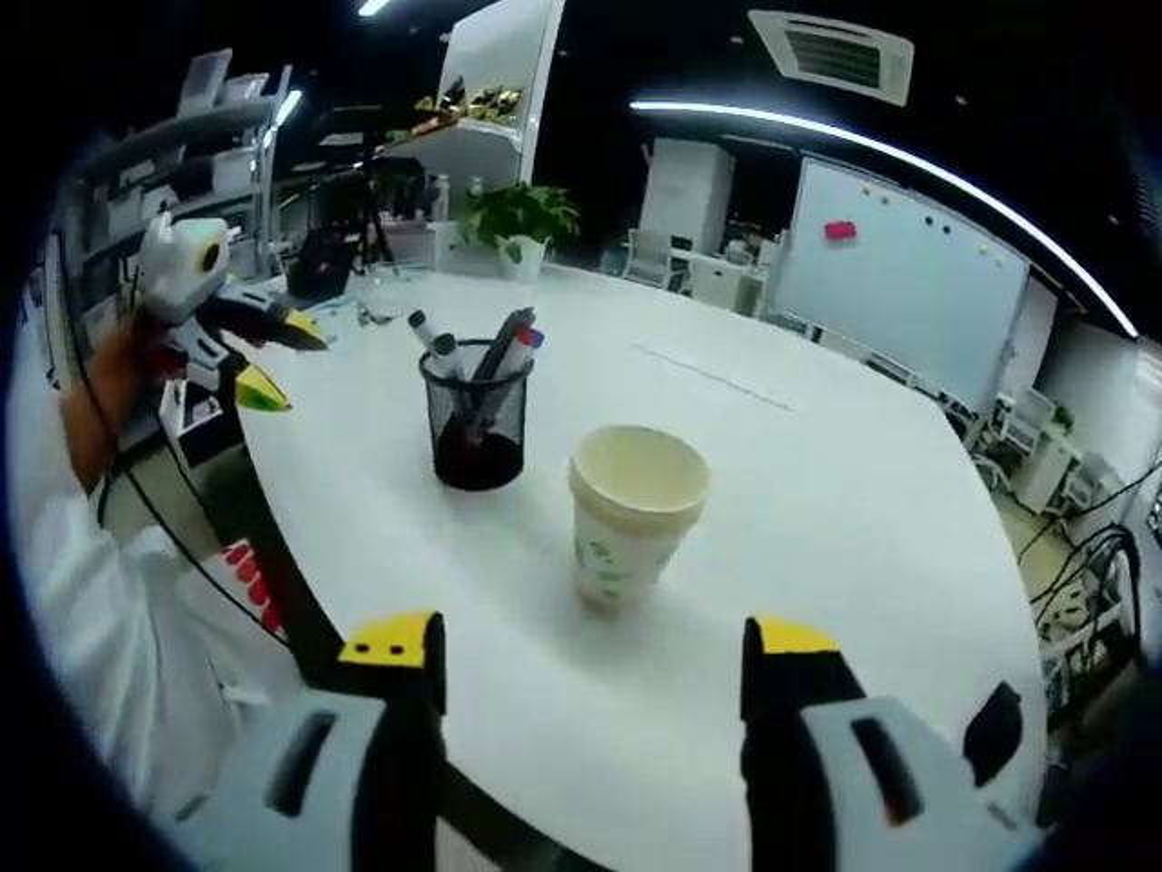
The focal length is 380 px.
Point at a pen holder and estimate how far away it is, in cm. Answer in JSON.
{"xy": [474, 416], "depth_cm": 26.2}
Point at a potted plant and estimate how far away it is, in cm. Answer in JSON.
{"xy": [518, 218], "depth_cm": 92.0}
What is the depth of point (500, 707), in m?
0.159
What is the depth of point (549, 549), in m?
0.259
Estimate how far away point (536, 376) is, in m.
0.495
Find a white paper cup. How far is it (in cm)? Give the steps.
Position in the image: (640, 482)
Edges: (576, 516), (699, 516)
Apparent span = 699 − 576 = 123 px
True span ≈ 6.1 cm
Distance from the camera = focal length × true span ÷ apparent span = 380 × 6.1 ÷ 123 = 18.8 cm
